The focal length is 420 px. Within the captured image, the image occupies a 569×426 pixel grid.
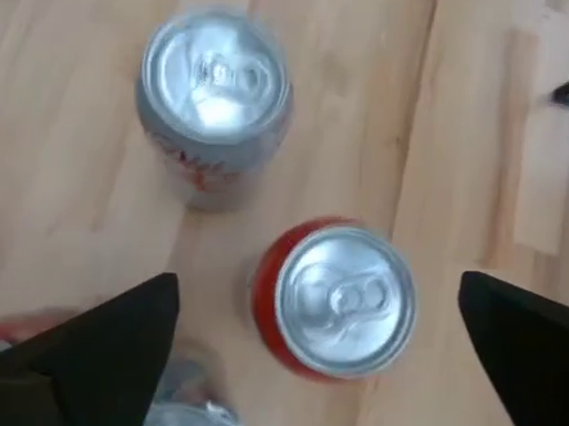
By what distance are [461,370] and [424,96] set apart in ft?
0.64

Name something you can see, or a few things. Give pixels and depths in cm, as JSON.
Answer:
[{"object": "red Fanta can", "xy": [342, 302], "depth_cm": 14.3}, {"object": "silver Diet Coke can", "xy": [213, 91], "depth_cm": 15.1}]

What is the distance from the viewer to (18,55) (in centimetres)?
25.7

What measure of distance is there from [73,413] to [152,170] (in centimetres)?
21.3

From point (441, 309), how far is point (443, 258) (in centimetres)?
3.5

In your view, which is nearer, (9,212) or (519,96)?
(9,212)

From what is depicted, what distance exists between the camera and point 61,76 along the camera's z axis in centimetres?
26.0

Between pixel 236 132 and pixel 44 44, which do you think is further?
pixel 44 44

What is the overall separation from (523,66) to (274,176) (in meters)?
0.22

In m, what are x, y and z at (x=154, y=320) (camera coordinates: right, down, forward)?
(-0.028, 0.023, 0.090)

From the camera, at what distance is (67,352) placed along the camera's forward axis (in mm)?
64

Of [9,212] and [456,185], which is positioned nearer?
[9,212]

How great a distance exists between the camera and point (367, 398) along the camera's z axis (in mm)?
266

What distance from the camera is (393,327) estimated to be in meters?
0.14

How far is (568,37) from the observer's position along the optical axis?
0.34 meters

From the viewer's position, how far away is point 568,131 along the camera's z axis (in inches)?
12.85

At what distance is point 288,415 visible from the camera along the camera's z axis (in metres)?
0.26

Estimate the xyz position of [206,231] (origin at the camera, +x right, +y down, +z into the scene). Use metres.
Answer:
(-0.049, 0.012, 0.262)
